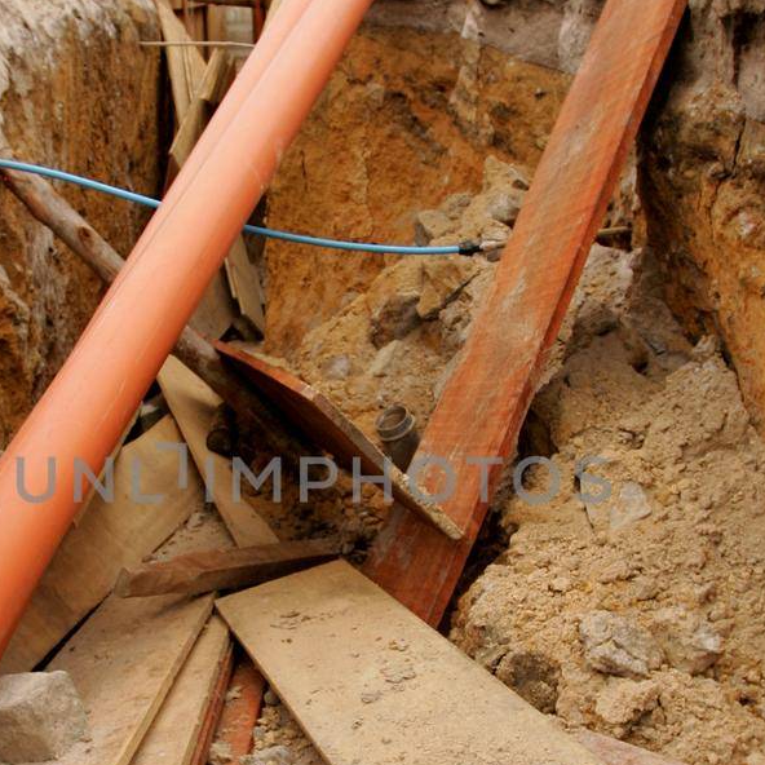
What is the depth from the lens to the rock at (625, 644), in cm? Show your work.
Edges: (582, 654), (661, 654)
Actual span across the line of sight: about 22.2 cm
Span in the image = 661 - 582 = 79 px
Focal length: about 1180 px
Distance from the camera = focal length * actual span / span in the image = 1180 * 22.2 / 79 = 331.6 cm
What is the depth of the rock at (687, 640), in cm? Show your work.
Edges: (653, 640), (723, 640)
Actual span across the line of sight: about 19.6 cm
Span in the image = 723 - 653 = 70 px
Distance from the camera = focal length * actual span / span in the image = 1180 * 19.6 / 70 = 330.4 cm
